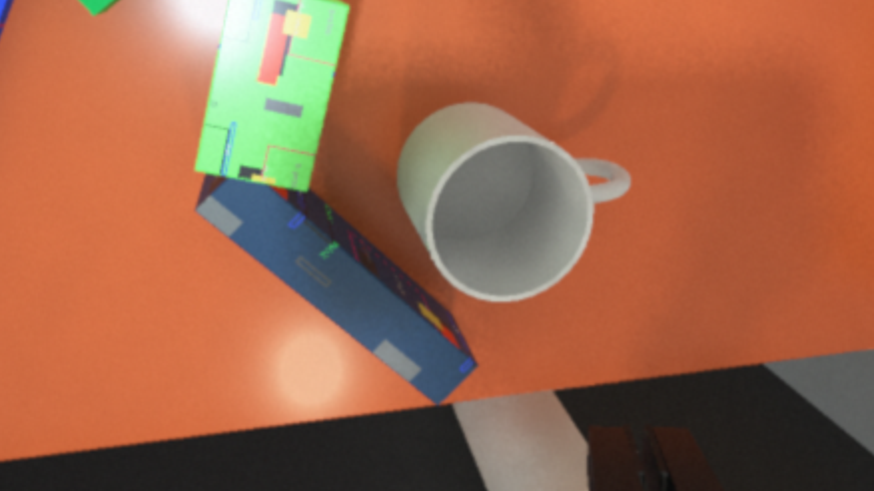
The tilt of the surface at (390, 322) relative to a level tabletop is 0 deg.
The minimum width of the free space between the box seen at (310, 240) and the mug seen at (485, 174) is 27 millimetres.
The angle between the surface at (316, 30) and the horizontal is 0 deg.
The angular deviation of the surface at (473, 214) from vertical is 90 deg.
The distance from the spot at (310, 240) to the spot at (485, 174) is 127 millimetres.
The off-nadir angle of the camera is 23 deg.
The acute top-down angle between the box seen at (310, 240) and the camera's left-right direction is 46 deg.
